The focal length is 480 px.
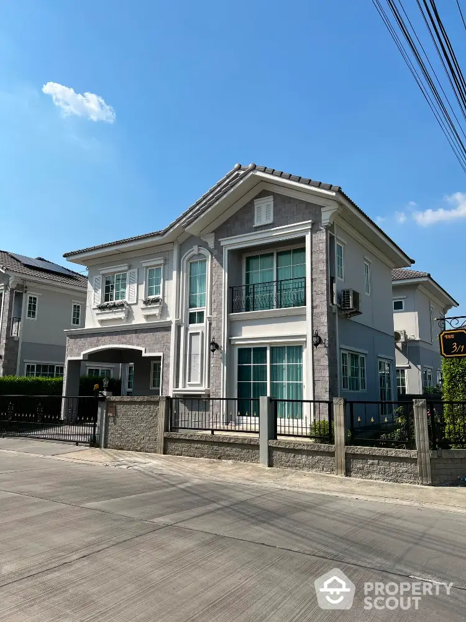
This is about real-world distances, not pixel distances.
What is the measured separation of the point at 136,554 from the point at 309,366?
926cm

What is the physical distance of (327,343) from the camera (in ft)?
44.4

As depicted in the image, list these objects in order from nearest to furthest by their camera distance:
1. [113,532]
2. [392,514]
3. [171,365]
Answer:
[113,532]
[392,514]
[171,365]

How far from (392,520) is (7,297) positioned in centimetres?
2269

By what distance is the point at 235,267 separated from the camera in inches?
644

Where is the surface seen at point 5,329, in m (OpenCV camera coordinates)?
(-11.51, 0.96, 24.16)

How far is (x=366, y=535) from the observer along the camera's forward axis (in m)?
6.19

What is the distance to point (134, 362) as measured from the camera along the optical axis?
21703 millimetres

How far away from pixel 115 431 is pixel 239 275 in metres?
6.48

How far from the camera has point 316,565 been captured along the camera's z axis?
5.01 metres

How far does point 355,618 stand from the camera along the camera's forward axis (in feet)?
12.8

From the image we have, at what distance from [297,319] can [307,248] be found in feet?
7.06

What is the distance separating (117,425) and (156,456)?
1915 millimetres

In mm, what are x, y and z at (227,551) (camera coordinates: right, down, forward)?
(-67, 2713, 5387)

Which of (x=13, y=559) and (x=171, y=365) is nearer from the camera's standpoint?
(x=13, y=559)

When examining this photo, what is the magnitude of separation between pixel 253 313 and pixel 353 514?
27.8ft

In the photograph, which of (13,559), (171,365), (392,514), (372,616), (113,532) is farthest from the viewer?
(171,365)

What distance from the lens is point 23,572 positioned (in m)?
4.66

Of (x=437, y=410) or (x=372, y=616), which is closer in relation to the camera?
(x=372, y=616)

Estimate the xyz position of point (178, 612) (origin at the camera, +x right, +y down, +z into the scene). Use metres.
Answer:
(-0.44, 2.47, 3.90)

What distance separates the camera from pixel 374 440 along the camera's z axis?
10.3 metres

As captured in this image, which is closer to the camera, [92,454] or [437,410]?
[437,410]

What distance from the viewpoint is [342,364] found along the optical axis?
48.0 ft
